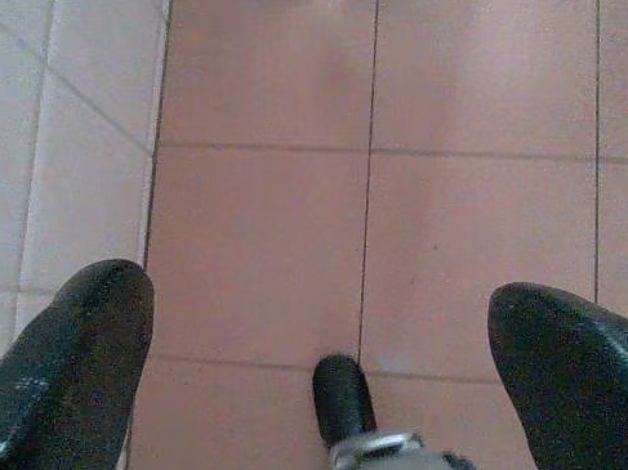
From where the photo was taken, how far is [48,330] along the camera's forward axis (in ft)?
0.22

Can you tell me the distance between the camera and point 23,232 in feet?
1.34

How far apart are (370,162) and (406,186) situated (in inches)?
2.22

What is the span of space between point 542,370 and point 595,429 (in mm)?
14

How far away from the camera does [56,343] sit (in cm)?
6.6

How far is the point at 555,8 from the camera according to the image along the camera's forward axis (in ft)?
2.40

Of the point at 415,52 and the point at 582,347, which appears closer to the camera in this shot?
the point at 582,347

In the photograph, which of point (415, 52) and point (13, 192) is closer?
point (13, 192)

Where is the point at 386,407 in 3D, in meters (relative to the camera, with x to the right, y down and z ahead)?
(0.090, 0.218, 0.659)

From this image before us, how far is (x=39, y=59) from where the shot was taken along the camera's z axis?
424 mm

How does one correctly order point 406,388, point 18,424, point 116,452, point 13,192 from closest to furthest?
point 18,424, point 116,452, point 13,192, point 406,388

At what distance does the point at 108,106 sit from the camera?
0.57 metres

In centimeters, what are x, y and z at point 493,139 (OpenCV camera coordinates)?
(23.4, -12.4, 70.9)

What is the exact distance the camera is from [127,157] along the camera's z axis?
0.63m

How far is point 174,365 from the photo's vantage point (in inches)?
26.69

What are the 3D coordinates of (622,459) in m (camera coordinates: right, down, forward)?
(0.038, 0.028, 0.066)

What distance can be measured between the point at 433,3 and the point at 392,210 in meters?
0.29

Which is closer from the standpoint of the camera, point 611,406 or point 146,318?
point 611,406

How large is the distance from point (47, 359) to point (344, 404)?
2.041ft

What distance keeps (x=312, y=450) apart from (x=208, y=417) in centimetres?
14.0

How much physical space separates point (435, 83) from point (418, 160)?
0.355 ft

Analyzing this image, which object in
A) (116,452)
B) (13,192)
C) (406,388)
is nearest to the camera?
(116,452)

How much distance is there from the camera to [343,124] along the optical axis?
0.72m
